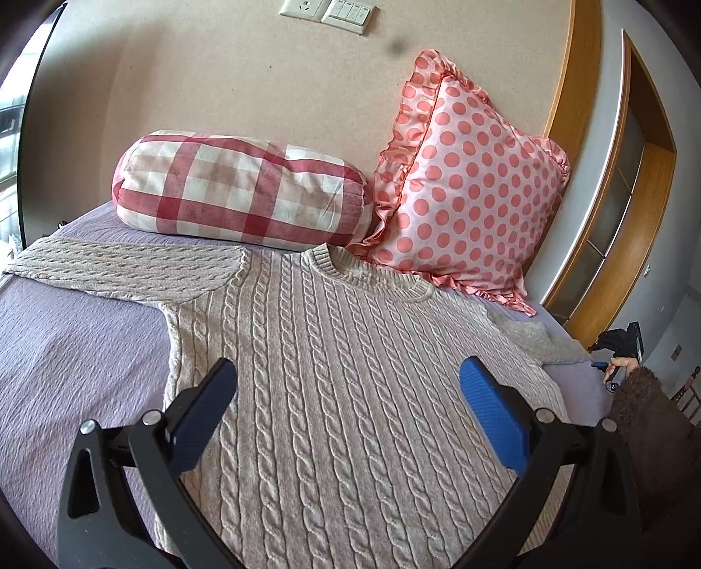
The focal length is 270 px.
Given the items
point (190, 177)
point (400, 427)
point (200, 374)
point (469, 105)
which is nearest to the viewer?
point (200, 374)

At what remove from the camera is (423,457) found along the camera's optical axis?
175 mm

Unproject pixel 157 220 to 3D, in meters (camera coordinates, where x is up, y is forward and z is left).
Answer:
(0.091, 0.292, 0.263)

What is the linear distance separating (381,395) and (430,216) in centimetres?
31.7

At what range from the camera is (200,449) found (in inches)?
2.61

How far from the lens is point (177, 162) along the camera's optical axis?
0.29 m

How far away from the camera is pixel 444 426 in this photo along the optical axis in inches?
8.25

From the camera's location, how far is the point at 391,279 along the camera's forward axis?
439 mm

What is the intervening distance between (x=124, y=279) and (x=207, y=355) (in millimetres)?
146

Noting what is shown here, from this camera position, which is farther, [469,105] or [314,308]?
[469,105]

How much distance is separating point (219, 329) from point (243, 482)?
0.14 m

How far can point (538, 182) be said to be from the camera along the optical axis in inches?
17.53

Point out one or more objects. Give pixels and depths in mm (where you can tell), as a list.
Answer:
- textured lilac bedspread (66,342)
- pink polka-dot ruffled cushion (464,188): 422 mm
- pale cable-knit sweater (333,371)
- red-and-white checked bolster pillow (236,188): 323 mm

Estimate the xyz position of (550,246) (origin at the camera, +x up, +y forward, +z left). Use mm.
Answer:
(125, 657, -625)

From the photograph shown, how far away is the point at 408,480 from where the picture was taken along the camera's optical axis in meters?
0.15

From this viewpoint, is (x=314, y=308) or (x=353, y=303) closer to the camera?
(x=314, y=308)

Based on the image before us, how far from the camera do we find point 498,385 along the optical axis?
0.08 m

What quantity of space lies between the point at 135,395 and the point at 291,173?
346 millimetres
